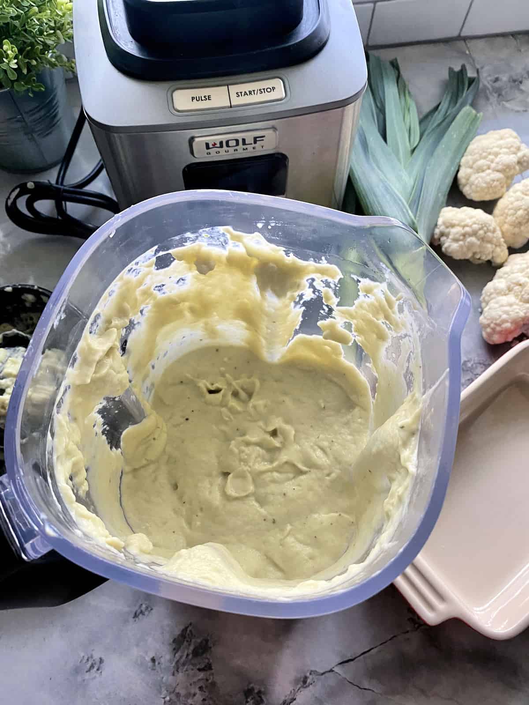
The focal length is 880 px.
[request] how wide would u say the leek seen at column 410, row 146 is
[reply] 9.3 cm.
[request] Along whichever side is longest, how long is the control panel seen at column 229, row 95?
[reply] 7.4 cm.
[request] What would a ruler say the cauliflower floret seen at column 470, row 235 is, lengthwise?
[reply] 6.6 cm.
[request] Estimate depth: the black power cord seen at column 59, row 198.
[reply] 71.3 cm.
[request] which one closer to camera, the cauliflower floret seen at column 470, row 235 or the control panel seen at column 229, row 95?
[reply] The control panel.
